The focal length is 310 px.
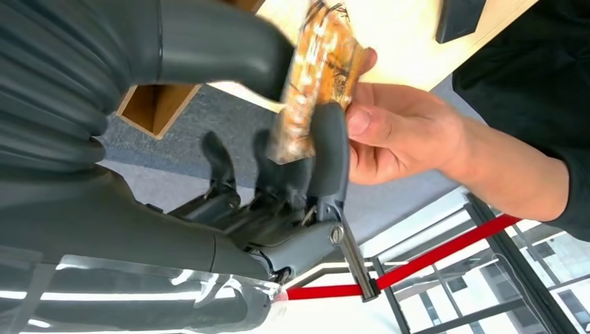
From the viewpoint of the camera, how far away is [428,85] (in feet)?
2.034

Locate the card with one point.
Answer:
[316, 77]
